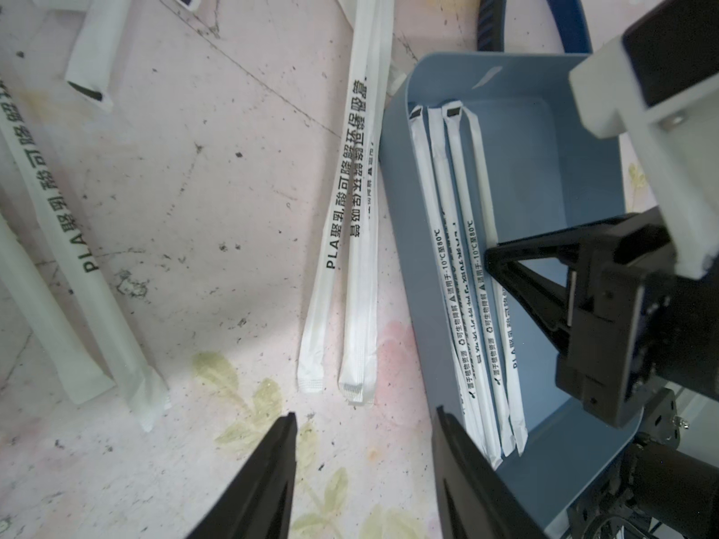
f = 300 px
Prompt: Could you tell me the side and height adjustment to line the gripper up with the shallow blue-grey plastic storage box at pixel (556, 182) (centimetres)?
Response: 15.8 right; 3.1 up

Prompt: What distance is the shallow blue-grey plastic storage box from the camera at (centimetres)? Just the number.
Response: 25.2

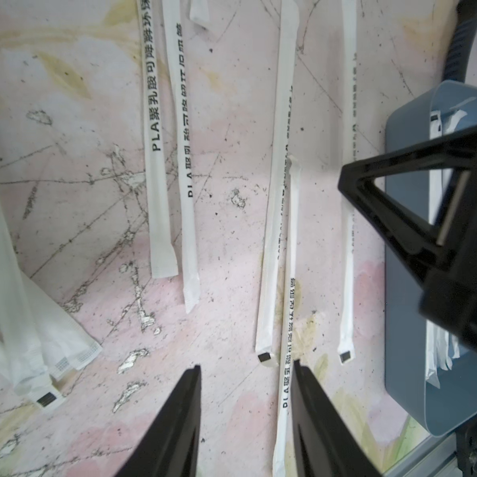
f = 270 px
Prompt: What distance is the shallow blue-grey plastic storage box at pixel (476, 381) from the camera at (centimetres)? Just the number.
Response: 27.6

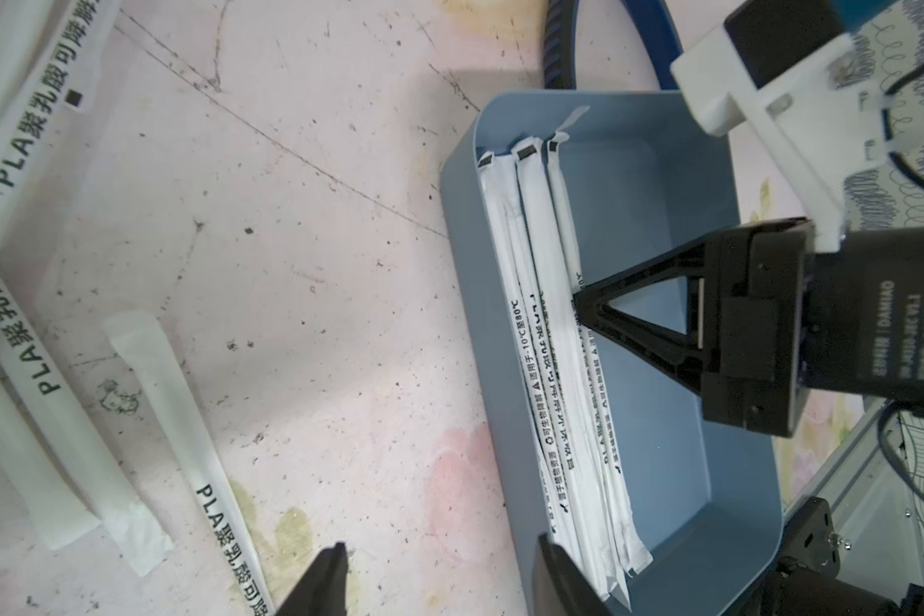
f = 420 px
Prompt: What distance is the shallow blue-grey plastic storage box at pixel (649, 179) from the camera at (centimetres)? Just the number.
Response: 27.1

